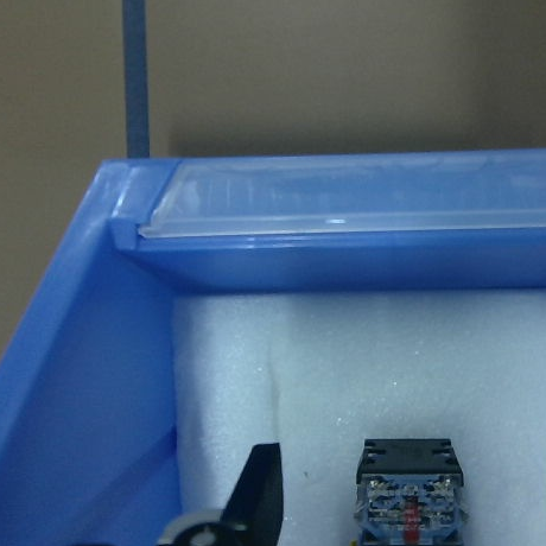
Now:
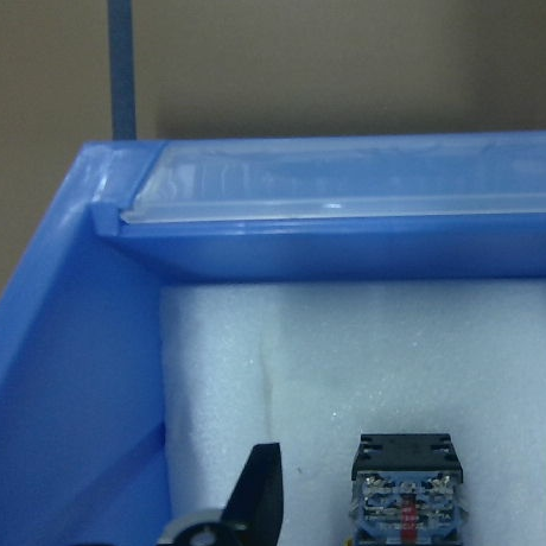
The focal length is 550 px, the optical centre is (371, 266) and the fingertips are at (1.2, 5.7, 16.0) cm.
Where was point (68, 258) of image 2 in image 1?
[90, 270]
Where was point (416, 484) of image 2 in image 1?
[418, 487]
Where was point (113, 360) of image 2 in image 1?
[129, 367]
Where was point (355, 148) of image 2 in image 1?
[359, 165]
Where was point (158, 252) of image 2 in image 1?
[172, 265]
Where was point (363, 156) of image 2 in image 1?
[367, 172]
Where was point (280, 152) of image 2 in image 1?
[288, 169]
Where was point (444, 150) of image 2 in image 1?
[445, 167]
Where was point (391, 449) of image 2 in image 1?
[394, 453]
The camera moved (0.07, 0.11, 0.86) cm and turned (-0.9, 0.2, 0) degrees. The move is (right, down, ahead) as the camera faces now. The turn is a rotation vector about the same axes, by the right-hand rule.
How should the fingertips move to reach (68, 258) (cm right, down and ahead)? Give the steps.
In image 1: (90, 270)
Lens distortion: small
Without the rotation = (90, 270) rotated by (0.9, -0.2, 0) degrees = (88, 261)
Shift in x = 88 - 68 = 20 px
Pixels from centre = 88 - 371 = -283 px
Depth = (focal length * move right - pixels from centre * move ahead) / shift = (550 * 0.07 - (-283) * 0.86) / 20 = (38.5 - (-243.38)) / 20 = 281.88 / 20 = 14.1 cm
Right of the camera = (x - centre x) * depth / focal length = (68 - 371) * 14.1 / 550 = -7.8 cm
Down from the camera = (y - centre y) * depth / focal length = (258 - 266) * 14.1 / 550 = -0.2 cm
Offset = (right, down, depth) - fingertips = (-7.8, -0.2, 14.1) - (1.2, 5.7, 16.0) = (-9.0, -5.9, -1.9) cm
Would the fingertips close on that exact spot? no
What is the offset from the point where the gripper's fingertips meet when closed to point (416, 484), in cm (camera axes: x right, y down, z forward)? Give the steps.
In image 1: (418, 487)
Lens distortion: small
Without the rotation = (418, 487) rotated by (0.9, -0.2, 0) degrees = (416, 477)
Shift in y = 477 - 484 = -7 px, too small to triangulate
Estimated depth ≈ 17.3 cm
Right of the camera = (x - centre x) * depth / focal length = (416 - 371) * 17.3 / 550 = 1.4 cm
Down from the camera = (y - centre y) * depth / focal length = (484 - 266) * 17.3 / 550 = 6.9 cm
Offset = (right, down, depth) - fingertips = (1.4, 6.9, 17.3) - (1.2, 5.7, 16.0) = (0.2, 1.2, 1.3) cm
Would the fingertips close on that exact spot? maybe
